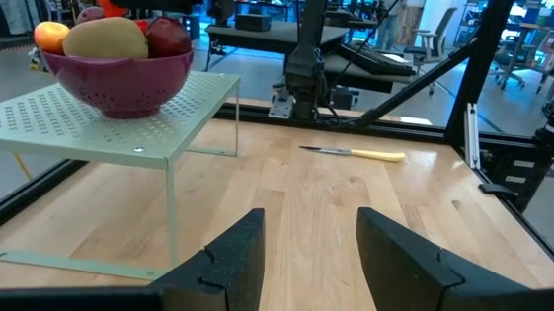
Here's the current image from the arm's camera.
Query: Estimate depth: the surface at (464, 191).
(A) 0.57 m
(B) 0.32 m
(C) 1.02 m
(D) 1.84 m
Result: A
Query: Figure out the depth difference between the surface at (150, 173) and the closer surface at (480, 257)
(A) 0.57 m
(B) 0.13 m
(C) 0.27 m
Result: B
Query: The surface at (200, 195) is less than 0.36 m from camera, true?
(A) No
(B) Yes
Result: A
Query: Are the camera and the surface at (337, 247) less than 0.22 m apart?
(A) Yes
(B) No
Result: B
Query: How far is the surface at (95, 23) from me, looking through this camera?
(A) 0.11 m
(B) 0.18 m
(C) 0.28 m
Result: C
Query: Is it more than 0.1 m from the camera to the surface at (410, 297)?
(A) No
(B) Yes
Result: A
